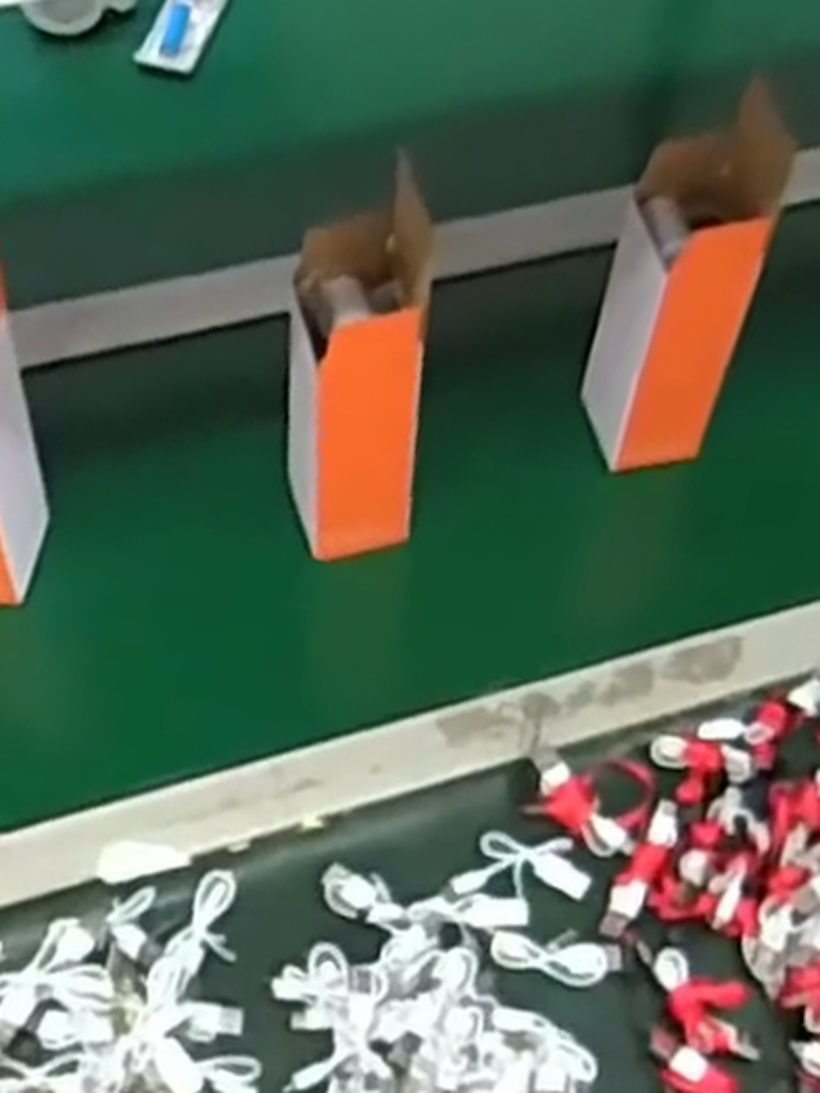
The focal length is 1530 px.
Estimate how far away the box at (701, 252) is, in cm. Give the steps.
Edge pixels: (753, 79), (637, 469)
Real size ≈ 22.8 cm
Size in pixels = √((753 - 637)² + (469 - 79)²) = 407 px
Depth = focal length · real size / size in pixels = 1530 · 22.8 / 407 = 85.7 cm
